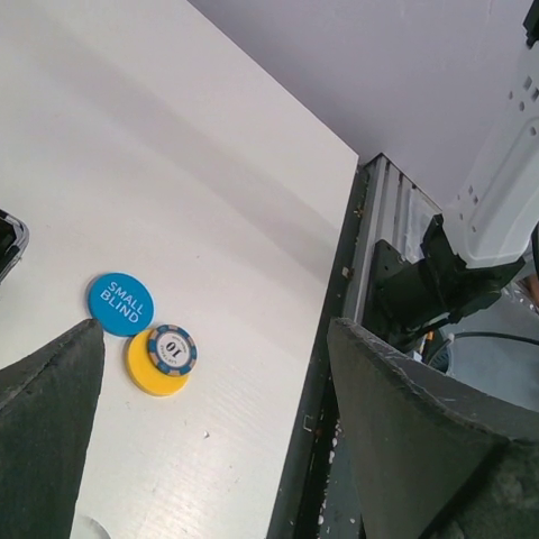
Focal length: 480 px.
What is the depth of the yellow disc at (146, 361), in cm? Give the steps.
Real span ≈ 4.8 cm
Opposite edges: (130, 342), (173, 393)
Span in the image = √((173 − 130)² + (393 − 342)²) = 67 px
Distance = focal length × real span / span in the image = 480 × 4.8 / 67 = 34.4 cm
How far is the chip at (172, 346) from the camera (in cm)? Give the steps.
Real span ≈ 3.7 cm
Opposite edges: (172, 326), (172, 375)
Span in the image = 375 − 326 = 49 px
Distance = focal length × real span / span in the image = 480 × 3.7 / 49 = 36.2 cm
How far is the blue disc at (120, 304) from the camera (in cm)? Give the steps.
Real span ≈ 5.0 cm
Opposite edges: (96, 279), (144, 328)
Span in the image = √((144 − 96)² + (328 − 279)²) = 69 px
Distance = focal length × real span / span in the image = 480 × 5.0 / 69 = 34.8 cm
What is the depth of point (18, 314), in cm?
31.1
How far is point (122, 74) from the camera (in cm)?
49.3
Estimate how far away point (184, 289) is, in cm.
40.1
